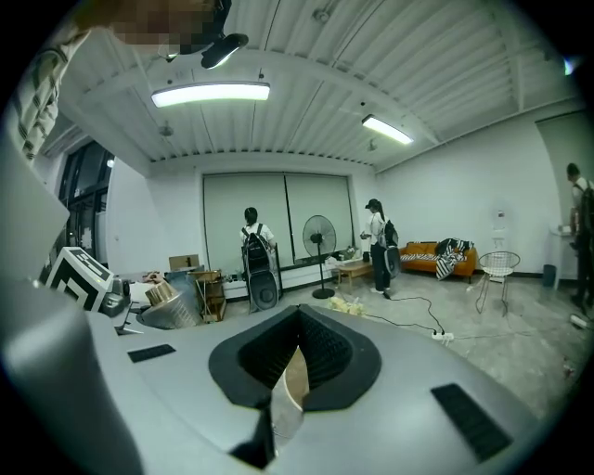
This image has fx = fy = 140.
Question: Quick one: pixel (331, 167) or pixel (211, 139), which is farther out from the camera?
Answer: Pixel (331, 167).

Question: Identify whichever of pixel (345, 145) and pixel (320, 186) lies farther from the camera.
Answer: Pixel (320, 186).

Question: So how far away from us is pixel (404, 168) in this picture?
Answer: Roughly 2.8 m.

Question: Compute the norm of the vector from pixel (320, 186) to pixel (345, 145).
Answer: Roughly 1.1 m.

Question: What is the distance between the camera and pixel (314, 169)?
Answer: Roughly 2.9 m.

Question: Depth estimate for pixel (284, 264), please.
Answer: Roughly 2.9 m.

